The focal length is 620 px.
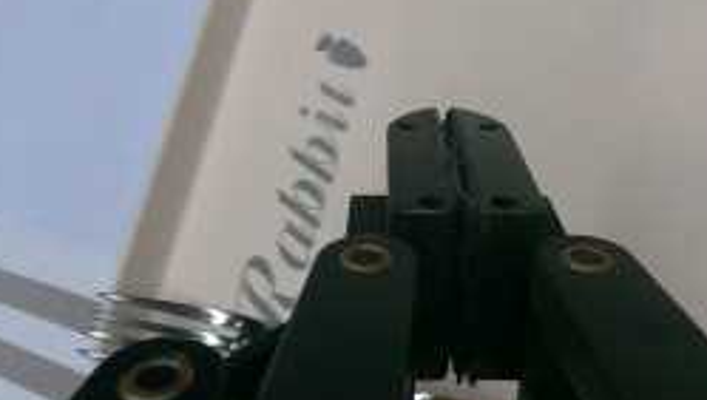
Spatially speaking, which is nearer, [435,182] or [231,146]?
[435,182]

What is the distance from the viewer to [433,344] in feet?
0.287

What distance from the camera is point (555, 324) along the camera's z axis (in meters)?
0.071

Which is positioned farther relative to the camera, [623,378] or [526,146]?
[526,146]

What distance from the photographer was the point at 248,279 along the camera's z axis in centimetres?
18.1

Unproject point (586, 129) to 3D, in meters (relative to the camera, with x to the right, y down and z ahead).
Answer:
(0.057, -0.017, 0.147)

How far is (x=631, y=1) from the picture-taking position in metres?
0.150

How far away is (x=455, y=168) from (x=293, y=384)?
1.92 inches

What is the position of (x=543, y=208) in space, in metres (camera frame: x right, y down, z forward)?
(0.026, 0.001, 0.081)

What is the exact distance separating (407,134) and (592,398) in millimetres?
57

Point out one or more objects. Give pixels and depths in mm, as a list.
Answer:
- fork (168, 319): 186 mm

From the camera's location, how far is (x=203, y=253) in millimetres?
191

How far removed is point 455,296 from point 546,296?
16 mm

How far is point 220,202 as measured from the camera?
19.3 cm

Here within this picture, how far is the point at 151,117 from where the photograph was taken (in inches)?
8.78

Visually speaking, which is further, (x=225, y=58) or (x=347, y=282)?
(x=225, y=58)

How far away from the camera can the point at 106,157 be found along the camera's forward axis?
22.8 centimetres
